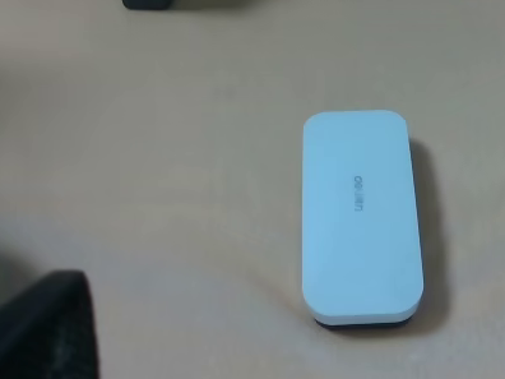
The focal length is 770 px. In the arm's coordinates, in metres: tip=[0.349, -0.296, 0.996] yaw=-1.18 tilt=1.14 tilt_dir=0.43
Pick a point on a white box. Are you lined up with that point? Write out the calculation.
White box: pixel (358, 216)
Spot straight below the gripper: below the image
Error right in the image ≈ -0.013 m
Error up in the image ≈ 0.166 m
Image right, in the arm's axes = (cos(yaw), sin(yaw)) = (cos(-1.18), sin(-1.18)) = (0.381, -0.925)
Image up, in the arm's axes = (-sin(yaw), cos(yaw)) = (0.925, 0.381)
Move = error right × image right + error up × image up = -0.013 × (0.381, -0.925) + 0.166 × (0.925, 0.381) = (0.149, 0.075) m
Goal = tip + move = (0.349, -0.296) + (0.149, 0.075) = (0.498, -0.221) m
Distance to move = √(0.149² + 0.075²) = 0.167 m
Lined up (within 0.02 m)? 0.167 ≥ 0.02, so no
